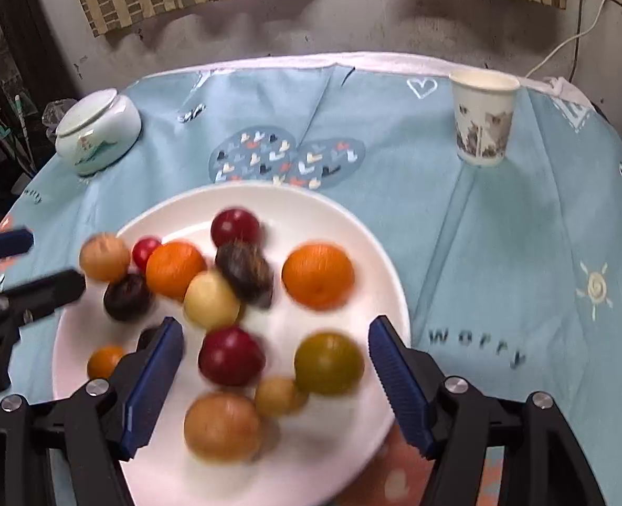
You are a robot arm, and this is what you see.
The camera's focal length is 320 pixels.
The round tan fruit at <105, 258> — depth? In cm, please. 20.8 centimetres, roughly.
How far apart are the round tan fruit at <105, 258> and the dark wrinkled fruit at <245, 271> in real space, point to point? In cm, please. Straight line: 11.6 centimetres.
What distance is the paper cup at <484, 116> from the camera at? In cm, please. 23.8 centimetres or so.
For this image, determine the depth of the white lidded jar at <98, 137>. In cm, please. It's about 33.3 centimetres away.
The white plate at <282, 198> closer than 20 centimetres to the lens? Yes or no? No
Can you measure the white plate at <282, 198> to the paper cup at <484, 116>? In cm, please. Around 19.4 centimetres.
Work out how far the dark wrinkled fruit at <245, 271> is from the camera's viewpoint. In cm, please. It's about 19.2 centimetres away.
